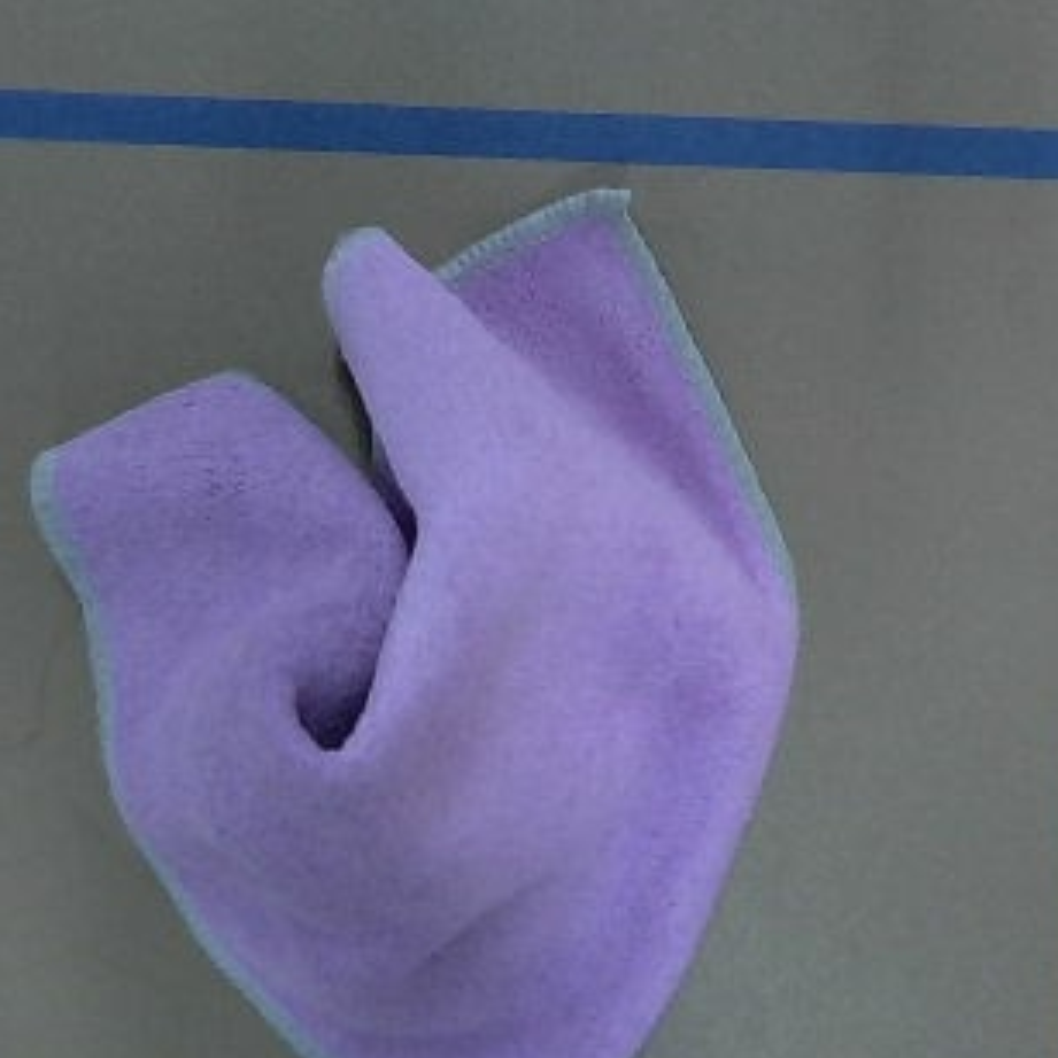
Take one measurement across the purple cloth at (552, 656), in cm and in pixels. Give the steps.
Actual size ≈ 14.7 cm
Endpoints: (147, 848), (783, 548)
Size in the image = √((783 - 147)² + (848 - 548)²) = 703 px
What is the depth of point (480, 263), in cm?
33.3
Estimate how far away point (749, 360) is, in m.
0.335
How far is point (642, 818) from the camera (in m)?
0.325
